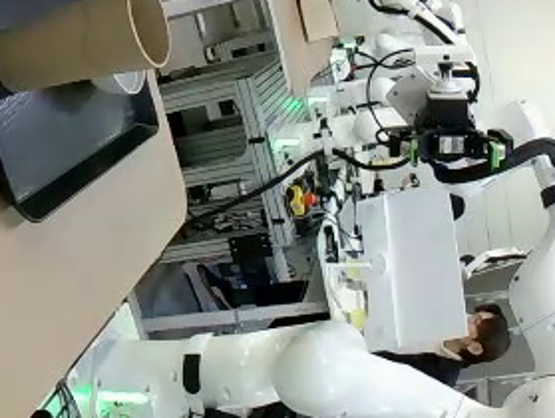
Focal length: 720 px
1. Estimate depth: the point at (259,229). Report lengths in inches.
Approximately 100.5 inches
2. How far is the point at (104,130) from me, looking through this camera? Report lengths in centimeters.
Approximately 87.8 centimeters
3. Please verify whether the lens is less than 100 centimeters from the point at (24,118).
Yep
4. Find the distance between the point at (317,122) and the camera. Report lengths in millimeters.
Approximately 2538 millimeters
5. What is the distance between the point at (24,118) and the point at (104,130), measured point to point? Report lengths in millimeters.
Approximately 176 millimeters
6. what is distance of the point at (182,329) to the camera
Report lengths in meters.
Approximately 2.811 meters
